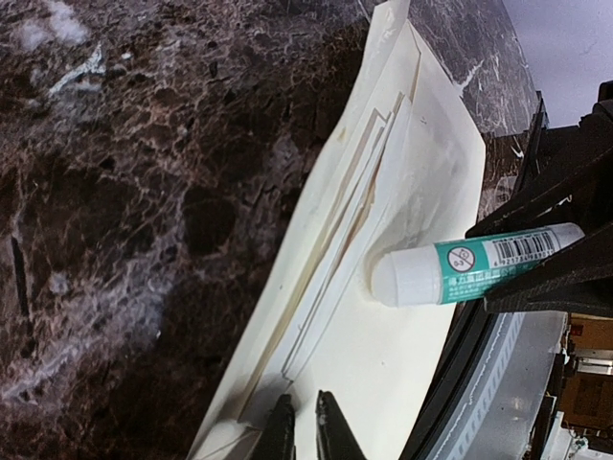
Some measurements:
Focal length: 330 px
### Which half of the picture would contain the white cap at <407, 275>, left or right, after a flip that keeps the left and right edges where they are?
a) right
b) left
a) right

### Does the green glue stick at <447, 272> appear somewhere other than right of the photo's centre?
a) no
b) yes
a) no

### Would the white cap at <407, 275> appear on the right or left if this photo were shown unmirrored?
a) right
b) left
a) right

